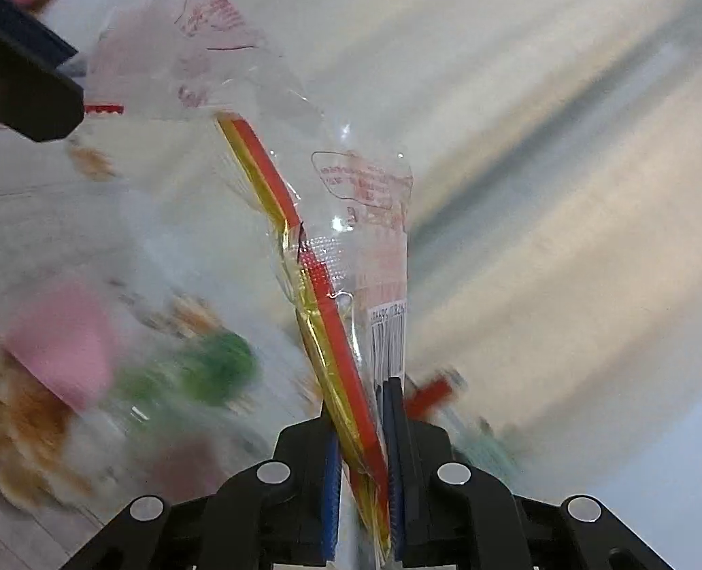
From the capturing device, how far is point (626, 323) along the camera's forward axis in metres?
1.224

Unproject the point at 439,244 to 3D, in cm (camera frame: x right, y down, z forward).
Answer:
(24.5, -11.2, 114.1)

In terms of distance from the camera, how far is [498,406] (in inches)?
52.77

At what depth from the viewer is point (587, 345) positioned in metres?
1.259

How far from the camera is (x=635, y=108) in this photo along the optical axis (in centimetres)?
100.4

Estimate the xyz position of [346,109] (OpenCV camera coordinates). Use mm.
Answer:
(-15, -479, 1070)

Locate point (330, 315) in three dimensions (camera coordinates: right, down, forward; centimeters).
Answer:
(-0.5, 0.7, 9.8)

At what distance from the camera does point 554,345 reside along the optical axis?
1270 mm

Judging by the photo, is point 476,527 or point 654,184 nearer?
point 476,527

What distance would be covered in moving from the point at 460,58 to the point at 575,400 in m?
1.191

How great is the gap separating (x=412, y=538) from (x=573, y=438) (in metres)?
1.418

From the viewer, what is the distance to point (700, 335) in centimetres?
105.6

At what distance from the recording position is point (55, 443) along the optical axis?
188 mm

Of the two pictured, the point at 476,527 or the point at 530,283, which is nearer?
the point at 476,527

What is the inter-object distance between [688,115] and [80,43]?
187.4cm

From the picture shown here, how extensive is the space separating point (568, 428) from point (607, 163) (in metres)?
0.884

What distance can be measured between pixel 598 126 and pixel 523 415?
101.0 cm

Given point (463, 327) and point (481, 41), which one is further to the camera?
point (463, 327)

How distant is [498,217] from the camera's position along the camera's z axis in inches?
44.07

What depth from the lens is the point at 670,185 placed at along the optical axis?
105.6 cm

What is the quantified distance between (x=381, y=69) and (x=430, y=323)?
0.759 meters
